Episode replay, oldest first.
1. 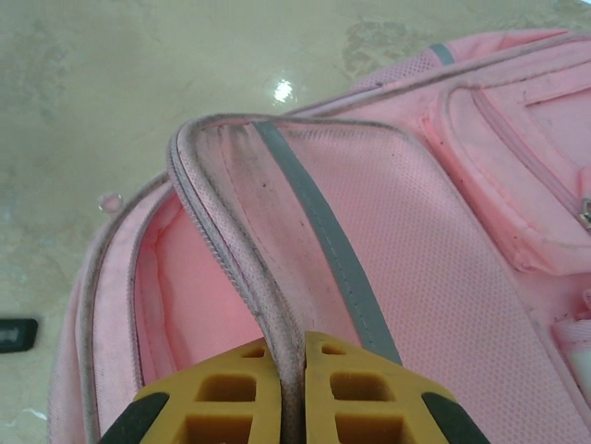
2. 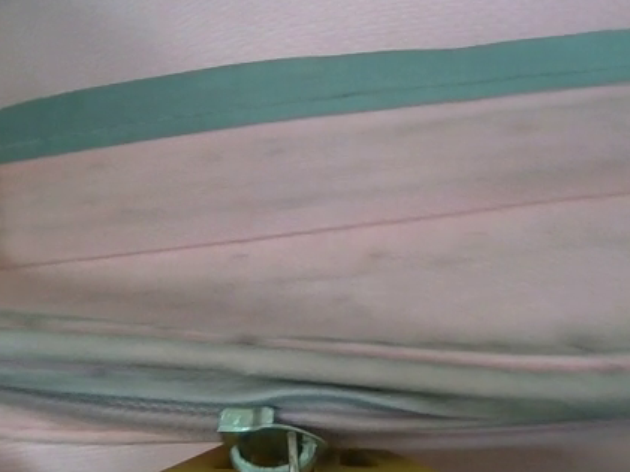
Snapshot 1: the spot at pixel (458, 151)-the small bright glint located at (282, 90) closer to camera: the spot at pixel (458, 151)
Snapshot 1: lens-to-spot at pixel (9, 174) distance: 33.0 cm
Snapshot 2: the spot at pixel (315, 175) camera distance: 11.1 cm
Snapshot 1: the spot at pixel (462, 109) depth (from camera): 20.5 cm
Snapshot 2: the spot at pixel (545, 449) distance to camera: 8.9 cm
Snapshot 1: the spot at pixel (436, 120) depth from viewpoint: 20.6 cm
